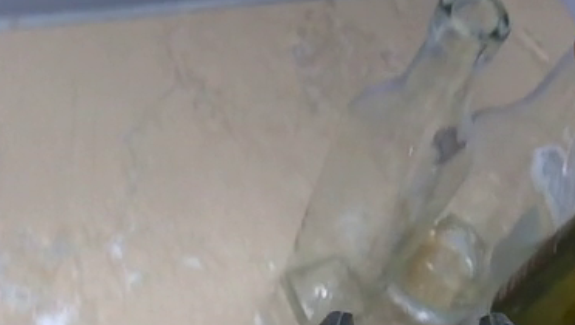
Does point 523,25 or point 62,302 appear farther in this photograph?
point 523,25

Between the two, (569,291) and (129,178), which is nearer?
(569,291)

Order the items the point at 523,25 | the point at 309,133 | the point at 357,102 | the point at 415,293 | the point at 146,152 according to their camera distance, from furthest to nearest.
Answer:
the point at 523,25, the point at 309,133, the point at 146,152, the point at 415,293, the point at 357,102

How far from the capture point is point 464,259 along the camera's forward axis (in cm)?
47.6

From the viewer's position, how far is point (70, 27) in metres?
0.557

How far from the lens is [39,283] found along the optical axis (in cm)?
43.5

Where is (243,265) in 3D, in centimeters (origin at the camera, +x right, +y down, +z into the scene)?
(-2.9, 7.0, 46.4)

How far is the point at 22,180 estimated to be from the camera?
475mm

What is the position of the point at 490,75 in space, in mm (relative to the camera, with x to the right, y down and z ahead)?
(189, -83, 620)

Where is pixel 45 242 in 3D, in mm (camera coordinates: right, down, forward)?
(-148, 51, 452)

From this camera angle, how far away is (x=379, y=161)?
1.016ft

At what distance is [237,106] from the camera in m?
0.542

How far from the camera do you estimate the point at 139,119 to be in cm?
52.0

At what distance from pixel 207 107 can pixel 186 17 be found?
91mm

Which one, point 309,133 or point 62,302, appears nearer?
point 62,302

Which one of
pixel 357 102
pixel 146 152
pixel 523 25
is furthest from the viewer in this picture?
pixel 523 25

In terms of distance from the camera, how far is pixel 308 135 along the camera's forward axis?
53.9 centimetres

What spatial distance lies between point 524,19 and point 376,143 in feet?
1.462

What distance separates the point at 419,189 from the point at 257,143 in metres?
0.227

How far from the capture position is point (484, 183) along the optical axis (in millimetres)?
356

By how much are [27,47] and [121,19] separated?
73 mm

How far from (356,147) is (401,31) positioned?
337mm

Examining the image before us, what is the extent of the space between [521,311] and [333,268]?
14.1 cm
